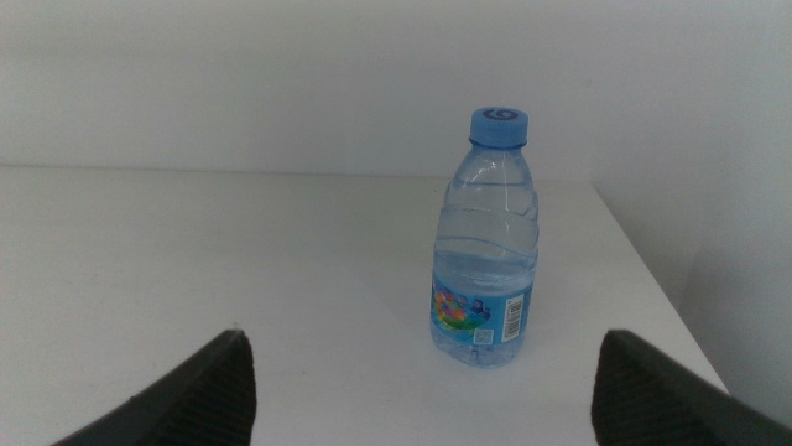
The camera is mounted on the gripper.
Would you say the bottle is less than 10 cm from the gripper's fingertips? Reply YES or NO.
NO
